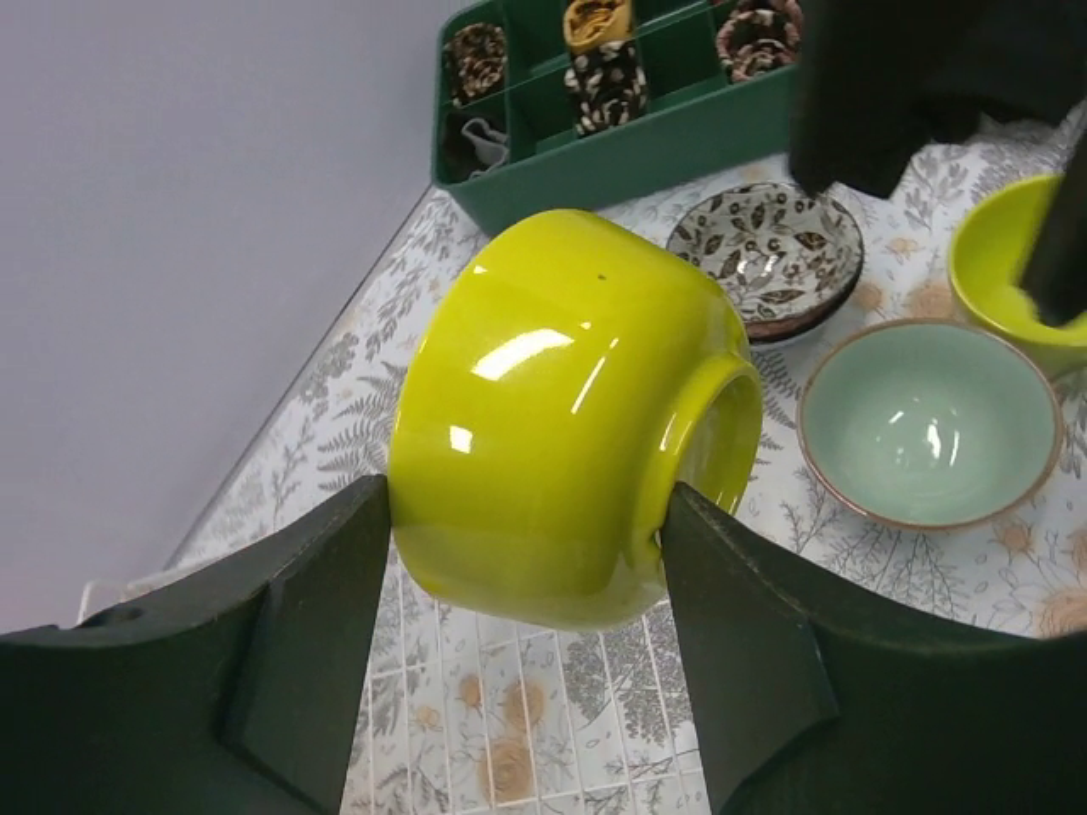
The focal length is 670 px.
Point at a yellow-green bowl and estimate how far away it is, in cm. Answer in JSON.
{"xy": [561, 423], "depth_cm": 12.7}
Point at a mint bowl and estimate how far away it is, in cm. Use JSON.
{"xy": [928, 423], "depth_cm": 37.3}
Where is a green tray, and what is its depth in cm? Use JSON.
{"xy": [629, 145], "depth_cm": 50.2}
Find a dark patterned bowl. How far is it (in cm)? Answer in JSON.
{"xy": [766, 257], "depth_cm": 45.9}
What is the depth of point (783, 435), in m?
0.430
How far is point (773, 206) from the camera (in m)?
0.443
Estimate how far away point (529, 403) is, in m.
0.129
